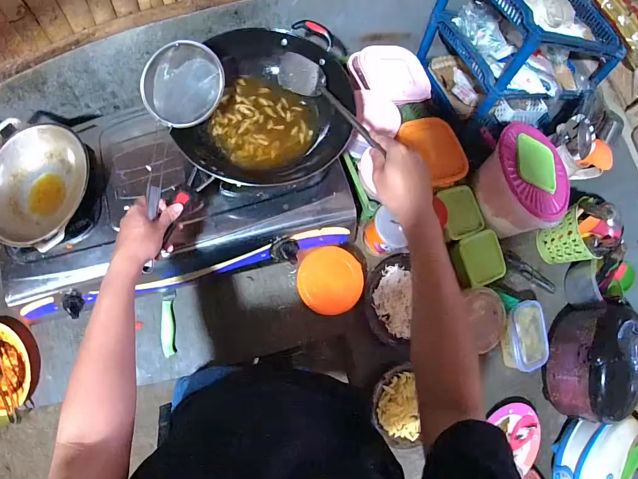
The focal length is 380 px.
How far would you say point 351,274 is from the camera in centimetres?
69.9

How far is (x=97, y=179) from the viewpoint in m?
0.614

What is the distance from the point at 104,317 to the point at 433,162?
0.675 metres

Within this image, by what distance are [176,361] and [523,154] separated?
2.706ft

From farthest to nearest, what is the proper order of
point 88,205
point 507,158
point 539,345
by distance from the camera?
point 539,345, point 507,158, point 88,205

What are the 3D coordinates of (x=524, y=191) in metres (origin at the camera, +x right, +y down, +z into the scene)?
(0.426, -0.108, 0.685)

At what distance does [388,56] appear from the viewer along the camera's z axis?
2.711ft

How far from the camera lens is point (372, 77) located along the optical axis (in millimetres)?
803

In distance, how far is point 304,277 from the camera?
689 mm

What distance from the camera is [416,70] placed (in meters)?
0.831

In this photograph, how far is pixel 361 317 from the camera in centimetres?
76.2

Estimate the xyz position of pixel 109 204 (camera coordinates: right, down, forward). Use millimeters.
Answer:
(-374, -73, 608)

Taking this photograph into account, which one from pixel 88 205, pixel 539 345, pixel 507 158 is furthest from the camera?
pixel 539 345

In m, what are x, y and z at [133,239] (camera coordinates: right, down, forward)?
(-0.231, -0.005, 0.435)

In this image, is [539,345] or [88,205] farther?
[539,345]

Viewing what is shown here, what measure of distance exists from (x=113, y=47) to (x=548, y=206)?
897 millimetres

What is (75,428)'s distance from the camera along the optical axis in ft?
0.897

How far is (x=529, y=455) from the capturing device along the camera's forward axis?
73.7 centimetres

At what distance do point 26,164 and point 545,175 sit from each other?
40.88 inches

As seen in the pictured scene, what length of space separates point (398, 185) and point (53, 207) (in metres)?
0.605

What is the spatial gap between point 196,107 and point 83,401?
47.5 centimetres

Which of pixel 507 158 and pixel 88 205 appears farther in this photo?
pixel 507 158
